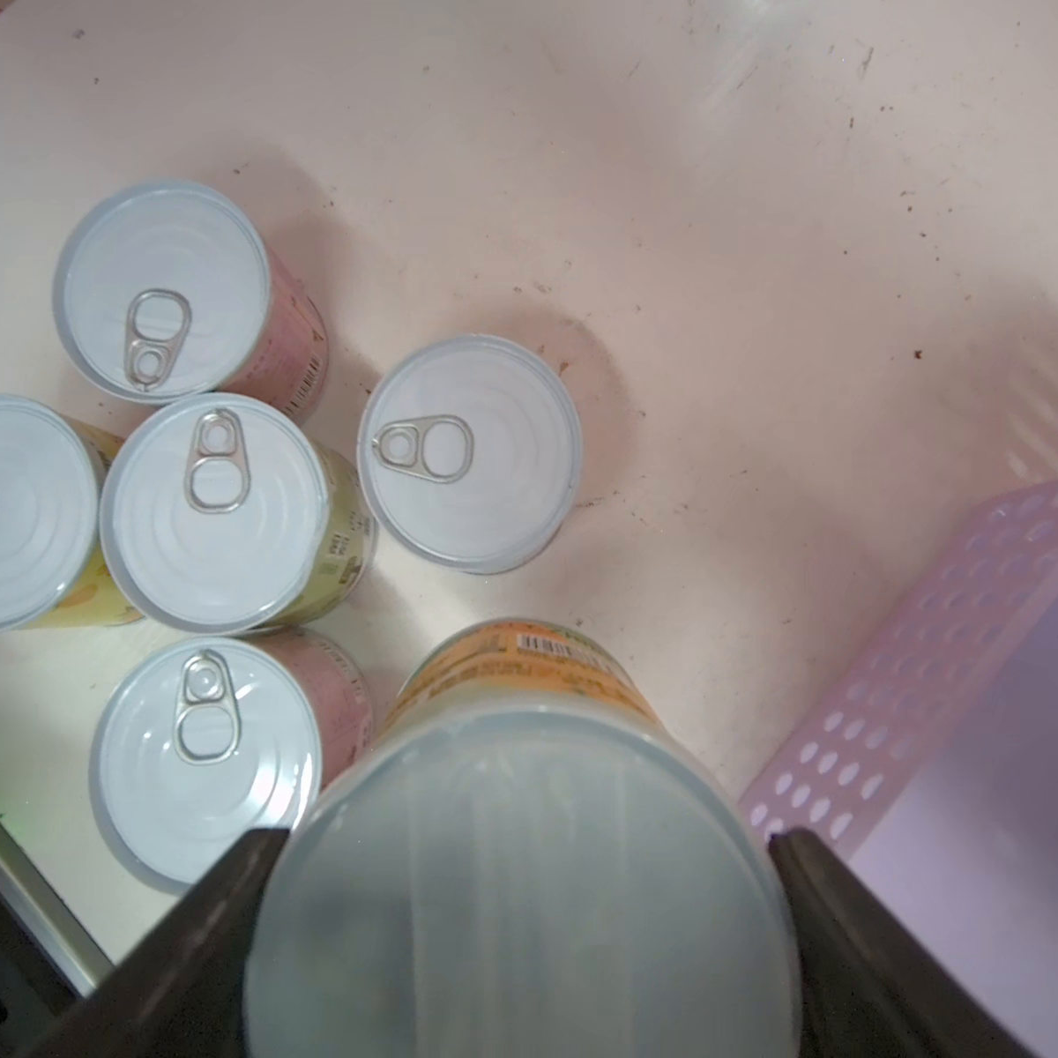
For the frosted white lid seen at 472,391, the width is 0.075 meters.
